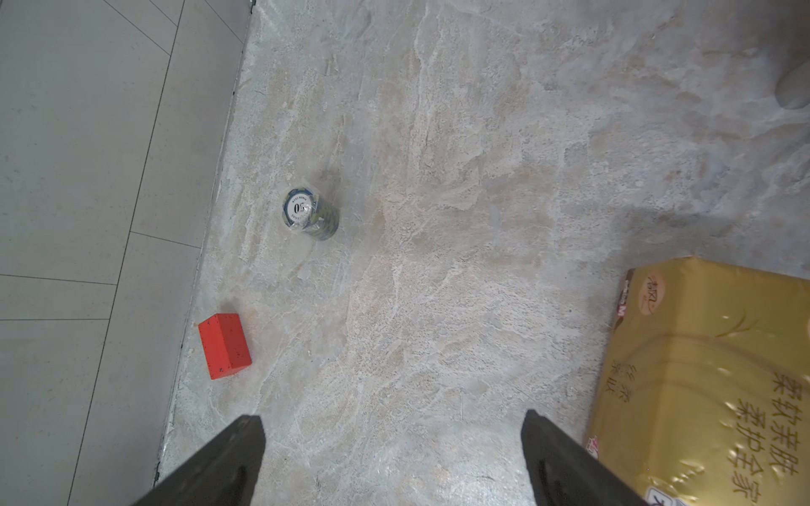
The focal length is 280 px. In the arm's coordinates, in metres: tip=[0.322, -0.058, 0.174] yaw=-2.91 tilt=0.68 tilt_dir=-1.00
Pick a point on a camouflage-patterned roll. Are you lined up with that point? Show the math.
Camouflage-patterned roll: pixel (310, 215)
Going straight down, the gripper lands at: (441, 355)
Offset right in the image ≈ -0.111 m
Offset up in the image ≈ 0.118 m
Image right, in the arm's axes = (cos(yaw), sin(yaw)) = (cos(-2.91), sin(-2.91)) = (-0.973, -0.230)
Image up, in the arm's axes = (-sin(yaw), cos(yaw)) = (0.230, -0.973)
Move = offset right * image right + offset up * image up = -0.111 * (-0.973, -0.230) + 0.118 * (0.230, -0.973) = (0.135, -0.089) m
Target = tip + move = (0.322, -0.058) + (0.135, -0.089) = (0.457, -0.147) m
Distance to move = sqrt(0.135^2 + (-0.089)^2) = 0.162 m
Lined up (within 0.02 m)? 0.162 >= 0.02, so no
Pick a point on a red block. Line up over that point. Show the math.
Red block: pixel (220, 329)
Going straight down, the gripper lands at: (441, 355)
Offset right in the image ≈ -0.222 m
Offset up in the image ≈ 0.021 m
Image right, in the arm's axes = (cos(yaw), sin(yaw)) = (cos(-2.91), sin(-2.91)) = (-0.973, -0.230)
Image up, in the arm's axes = (-sin(yaw), cos(yaw)) = (0.230, -0.973)
Move = offset right * image right + offset up * image up = -0.222 * (-0.973, -0.230) + 0.021 * (0.230, -0.973) = (0.221, 0.031) m
Target = tip + move = (0.322, -0.058) + (0.221, 0.031) = (0.543, -0.027) m
Distance to move = sqrt(0.221^2 + 0.031^2) = 0.223 m
Lined up already (within 0.02 m)? 0.223 >= 0.02, so no
